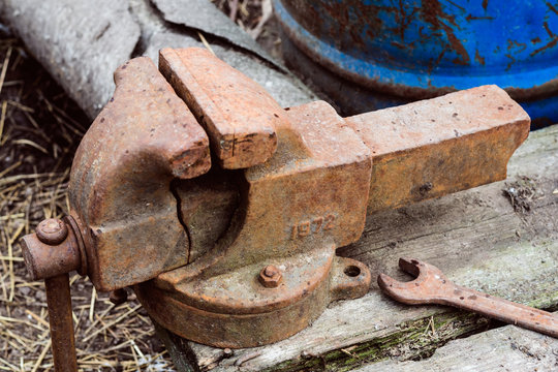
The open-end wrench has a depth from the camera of eighty centimetres.
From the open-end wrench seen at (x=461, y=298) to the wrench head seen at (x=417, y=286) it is four centimetres.
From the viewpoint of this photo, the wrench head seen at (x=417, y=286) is eighty centimetres away.
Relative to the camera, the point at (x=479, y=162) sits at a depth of eighty-two centimetres.
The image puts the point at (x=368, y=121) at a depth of eighty-one centimetres.
